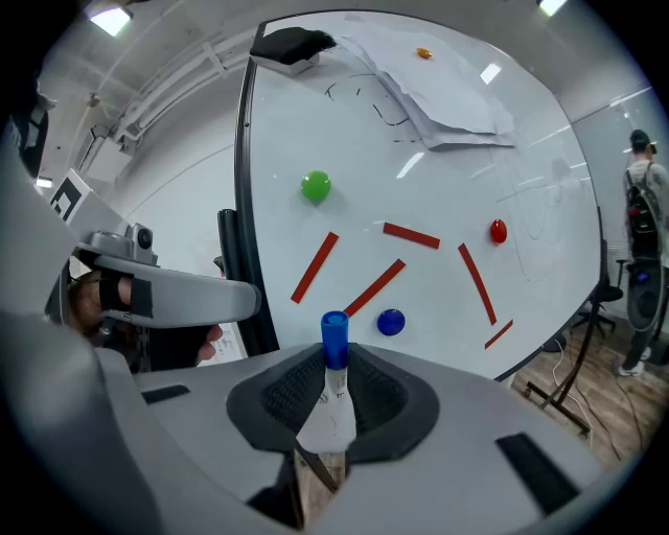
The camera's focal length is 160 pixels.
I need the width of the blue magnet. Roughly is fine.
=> 30 millimeters.
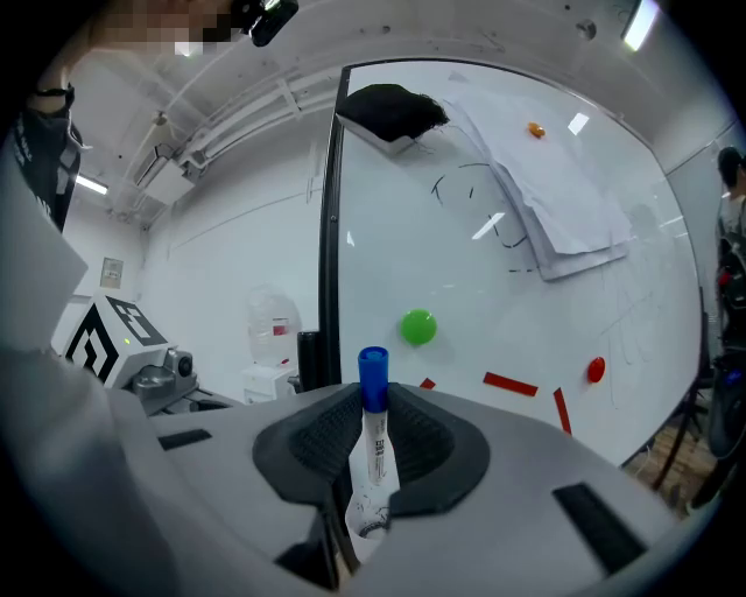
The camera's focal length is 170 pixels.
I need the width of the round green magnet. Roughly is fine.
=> 30 millimeters.
